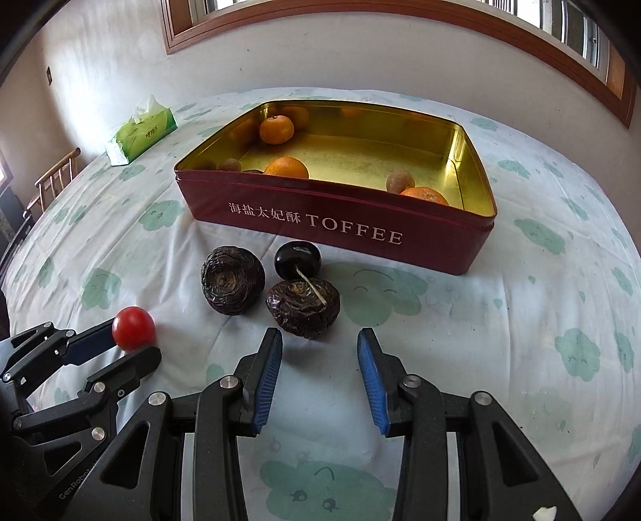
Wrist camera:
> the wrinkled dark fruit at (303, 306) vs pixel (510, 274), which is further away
pixel (510, 274)
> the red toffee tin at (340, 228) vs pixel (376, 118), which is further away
pixel (376, 118)
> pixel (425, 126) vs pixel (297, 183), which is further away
pixel (425, 126)
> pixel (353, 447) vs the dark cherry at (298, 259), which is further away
dark cherry at (298, 259)
